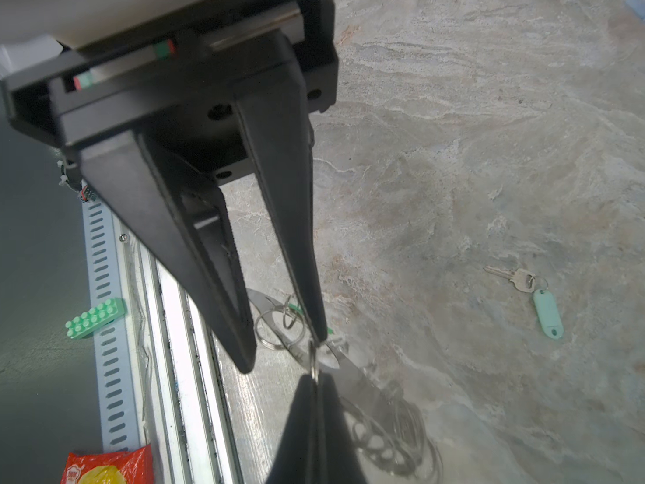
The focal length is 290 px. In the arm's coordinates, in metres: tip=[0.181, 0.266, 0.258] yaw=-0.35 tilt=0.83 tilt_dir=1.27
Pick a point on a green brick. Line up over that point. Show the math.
Green brick: at (108, 310)
Going straight down, the gripper lands at: (333, 357)
Gap right in the picture: about -0.260 m
Gap up in the picture: about 0.045 m
Picture right, in the arm's axes = (cos(yaw), sin(yaw)) = (cos(-0.35), sin(-0.35)) = (0.939, -0.343)
Picture up, in the arm's axes = (-sin(yaw), cos(yaw)) = (0.343, 0.939)
Move = gap right * picture right + gap up * picture up = -0.260 * (0.939, -0.343) + 0.045 * (0.343, 0.939) = (-0.229, 0.131) m
Goal = tip + move = (0.181, 0.266) + (-0.229, 0.131) = (-0.048, 0.397) m
Length of the move = sqrt((-0.229)^2 + 0.131^2) = 0.264 m
Lined up before the move (within 0.02 m)? 0.264 >= 0.02, so no
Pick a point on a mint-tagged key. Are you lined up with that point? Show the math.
Mint-tagged key: at (543, 297)
Going straight down, the gripper lands at: (333, 357)
Gap right in the picture: about 0.236 m
Gap up in the picture: about 0.059 m
Picture right, in the arm's axes = (cos(yaw), sin(yaw)) = (cos(-0.35), sin(-0.35)) = (0.939, -0.343)
Picture up, in the arm's axes = (-sin(yaw), cos(yaw)) = (0.343, 0.939)
Move = gap right * picture right + gap up * picture up = 0.236 * (0.939, -0.343) + 0.059 * (0.343, 0.939) = (0.242, -0.026) m
Goal = tip + move = (0.181, 0.266) + (0.242, -0.026) = (0.423, 0.240) m
Length of the move = sqrt(0.242^2 + (-0.026)^2) = 0.243 m
Lined up (within 0.02 m)? 0.243 >= 0.02, so no
